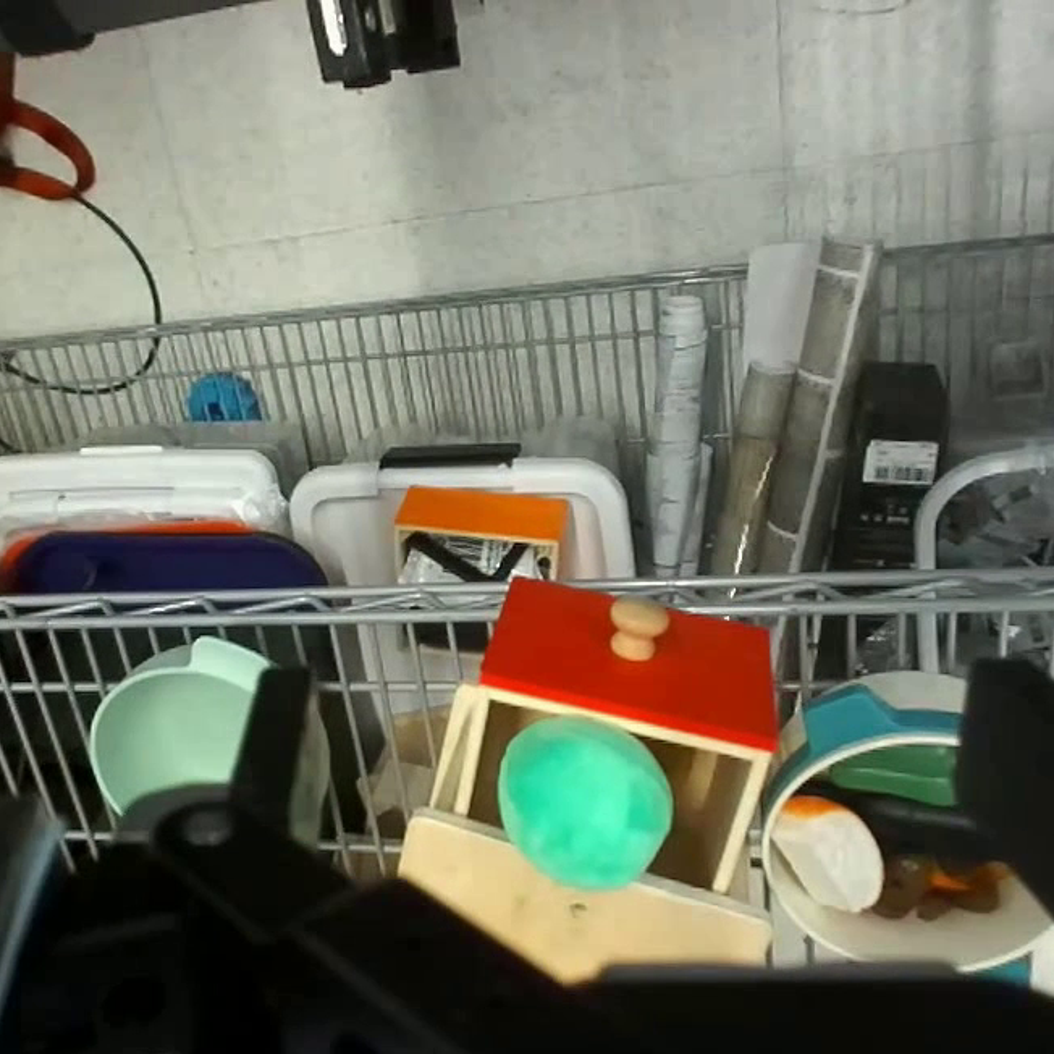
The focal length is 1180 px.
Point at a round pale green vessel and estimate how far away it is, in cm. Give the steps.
Location: (581, 773)
Edge pixels: (502, 761), (662, 842)
Span in pixels = sqrt((662 - 502)**2 + (842 - 761)**2) = 179 px
Physical span ~ 6.5 cm
Distance from the camera = focal length * physical span / span in pixels = 1180 * 6.5 / 179 = 42.8 cm
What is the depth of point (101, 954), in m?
0.110
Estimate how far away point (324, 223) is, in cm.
121.0
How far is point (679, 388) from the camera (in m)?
1.027
